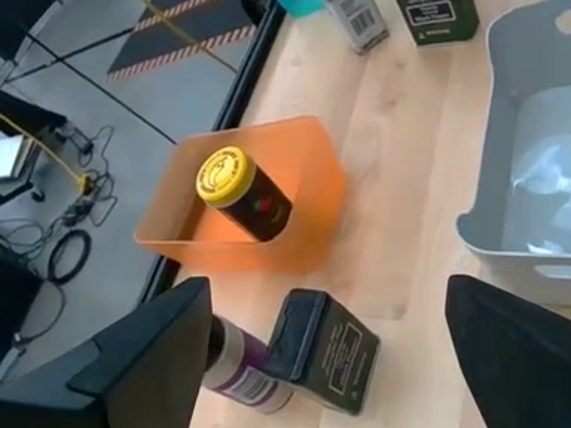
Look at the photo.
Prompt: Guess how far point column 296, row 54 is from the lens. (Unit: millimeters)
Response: Around 607 millimeters.

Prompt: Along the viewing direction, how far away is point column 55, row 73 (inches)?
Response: That's 156.1 inches.

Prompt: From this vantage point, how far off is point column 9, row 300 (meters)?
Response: It's roughly 2.200 meters from the lens.

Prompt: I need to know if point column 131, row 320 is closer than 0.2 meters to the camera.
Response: yes

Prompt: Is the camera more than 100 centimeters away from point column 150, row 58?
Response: yes

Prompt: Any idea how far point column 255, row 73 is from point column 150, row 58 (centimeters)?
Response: roughly 269.8 centimeters

